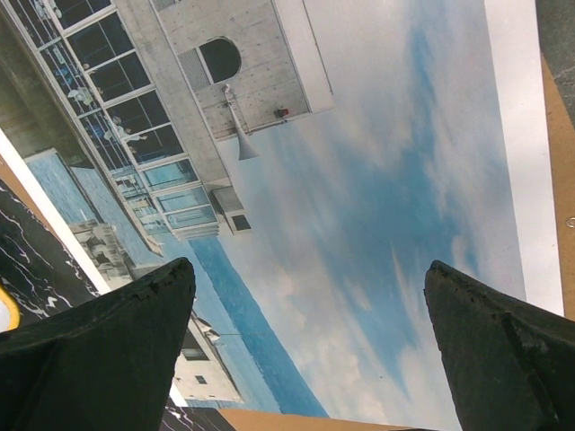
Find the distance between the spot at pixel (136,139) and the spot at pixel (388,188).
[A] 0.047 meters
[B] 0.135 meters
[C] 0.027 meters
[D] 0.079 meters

B

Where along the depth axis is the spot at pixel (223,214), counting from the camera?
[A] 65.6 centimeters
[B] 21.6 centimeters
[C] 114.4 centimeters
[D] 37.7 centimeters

B

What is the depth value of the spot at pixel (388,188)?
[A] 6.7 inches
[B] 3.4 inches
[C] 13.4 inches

A

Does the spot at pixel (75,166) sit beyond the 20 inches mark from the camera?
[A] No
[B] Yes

A

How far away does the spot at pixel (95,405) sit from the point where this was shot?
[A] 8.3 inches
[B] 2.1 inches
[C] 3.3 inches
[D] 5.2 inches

C

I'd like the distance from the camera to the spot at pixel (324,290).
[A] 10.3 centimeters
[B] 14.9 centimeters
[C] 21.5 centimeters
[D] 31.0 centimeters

C

